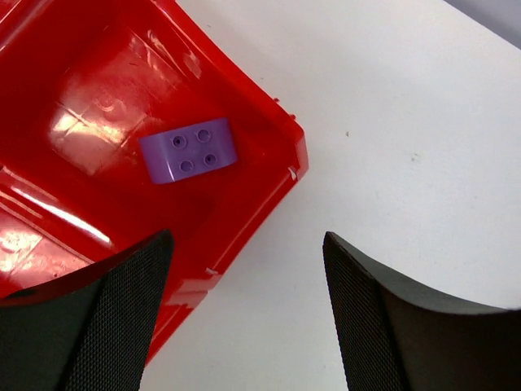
[request] If you cut the picture in two and binned the half with the part of the red tray seen at (100, 75), which half, left or right, did you bin?
[reply] left
[request] Which side edge of the image, left or right, would the red tray seen at (100, 75) reach first if pushed sideways along the shortest route out?
[reply] left
[request] Starting from the centre of the picture, which direction leads toward the purple lego seen at (180, 154), right or left?
[reply] left
[request] If this image were displayed mirrored, would the purple lego seen at (180, 154) show up on the left or right half?
[reply] right
